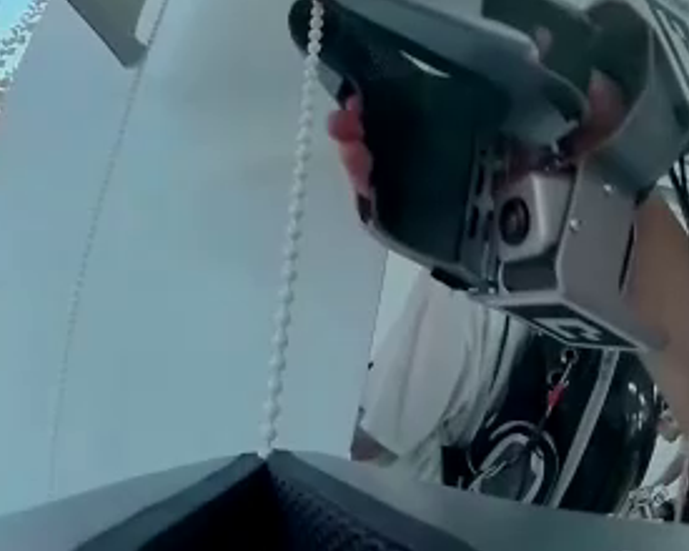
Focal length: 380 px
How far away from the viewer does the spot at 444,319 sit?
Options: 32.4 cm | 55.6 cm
55.6 cm
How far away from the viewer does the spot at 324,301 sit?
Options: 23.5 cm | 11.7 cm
23.5 cm
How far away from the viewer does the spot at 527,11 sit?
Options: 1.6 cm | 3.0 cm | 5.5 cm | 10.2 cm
10.2 cm
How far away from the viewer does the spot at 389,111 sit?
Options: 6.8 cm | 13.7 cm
13.7 cm
